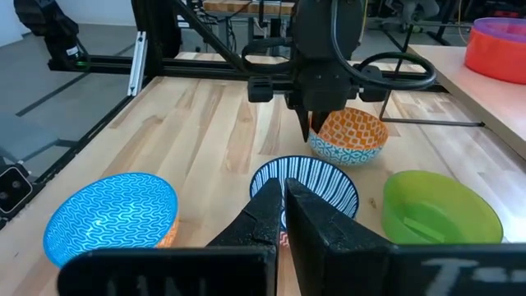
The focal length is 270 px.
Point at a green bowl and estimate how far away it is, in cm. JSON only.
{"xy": [436, 213], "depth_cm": 33.4}
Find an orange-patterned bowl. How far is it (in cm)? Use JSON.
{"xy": [358, 136], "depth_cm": 43.5}
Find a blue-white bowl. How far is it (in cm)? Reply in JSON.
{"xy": [119, 213], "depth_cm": 30.5}
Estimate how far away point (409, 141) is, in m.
0.469
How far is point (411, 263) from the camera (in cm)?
3.6
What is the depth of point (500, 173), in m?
0.408
